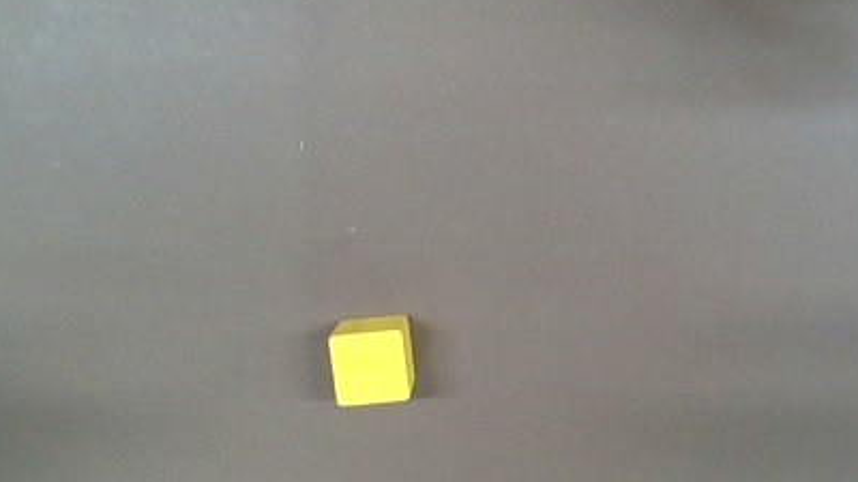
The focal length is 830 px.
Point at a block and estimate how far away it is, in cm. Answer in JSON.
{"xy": [370, 363], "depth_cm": 54.5}
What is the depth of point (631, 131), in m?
0.572
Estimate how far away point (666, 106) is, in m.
0.569
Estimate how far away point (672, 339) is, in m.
0.594
